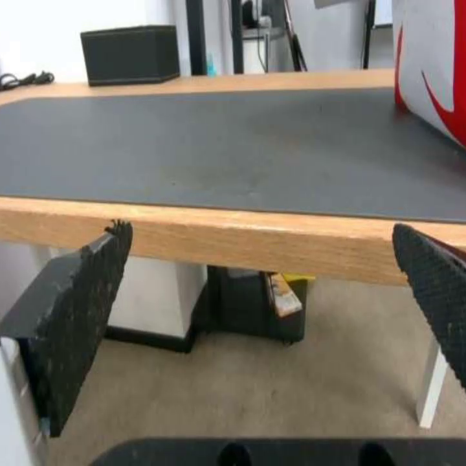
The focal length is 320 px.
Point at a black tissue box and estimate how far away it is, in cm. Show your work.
Pixel: (126, 55)
Endpoints: (84, 60), (177, 52)
Apparent size = √((177 − 84)² + (60 − 52)²) = 93 px
True size ≈ 22.4 cm
Distance from the camera = focal length × true size / apparent size = 320 × 22.4 / 93 = 77.1 cm
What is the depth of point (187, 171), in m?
0.302
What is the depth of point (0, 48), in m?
0.941
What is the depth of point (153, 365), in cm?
116.9
